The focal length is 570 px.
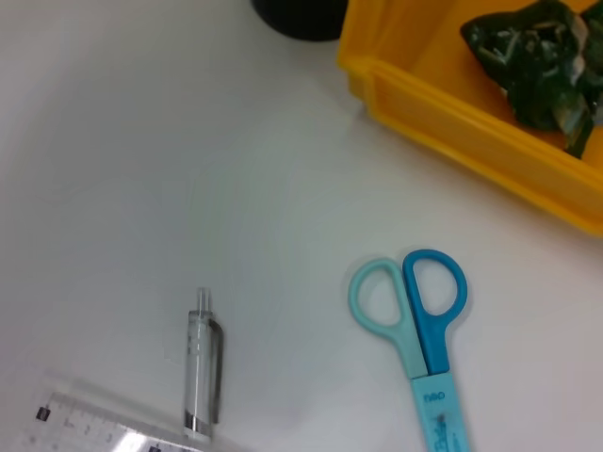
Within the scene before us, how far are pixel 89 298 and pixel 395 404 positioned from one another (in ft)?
0.492

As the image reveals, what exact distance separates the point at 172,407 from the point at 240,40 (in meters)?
0.187

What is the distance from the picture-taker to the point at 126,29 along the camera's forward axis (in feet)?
1.028

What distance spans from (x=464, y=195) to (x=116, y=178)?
172mm

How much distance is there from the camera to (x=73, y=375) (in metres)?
0.264

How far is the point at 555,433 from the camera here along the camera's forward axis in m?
0.238

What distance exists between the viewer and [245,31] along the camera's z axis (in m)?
0.306

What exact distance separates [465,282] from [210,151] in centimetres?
13.9

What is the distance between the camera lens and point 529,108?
247 millimetres

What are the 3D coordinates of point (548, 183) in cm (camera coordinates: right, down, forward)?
(9.4, -1.7, 22.3)

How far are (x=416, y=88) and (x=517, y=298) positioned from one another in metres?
0.104

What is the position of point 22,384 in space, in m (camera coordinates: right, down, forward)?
(-0.131, 0.073, 0.265)

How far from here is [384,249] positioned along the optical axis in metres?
0.266

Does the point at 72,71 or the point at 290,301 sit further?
the point at 72,71

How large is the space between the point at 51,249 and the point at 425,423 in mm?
193

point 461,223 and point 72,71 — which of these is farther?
point 72,71

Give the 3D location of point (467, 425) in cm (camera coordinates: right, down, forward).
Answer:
(6.7, 8.3, 24.2)

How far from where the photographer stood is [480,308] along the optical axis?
255mm

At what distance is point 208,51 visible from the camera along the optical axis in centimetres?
30.5

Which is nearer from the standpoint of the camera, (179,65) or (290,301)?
(290,301)

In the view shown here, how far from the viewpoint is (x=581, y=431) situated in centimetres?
23.7
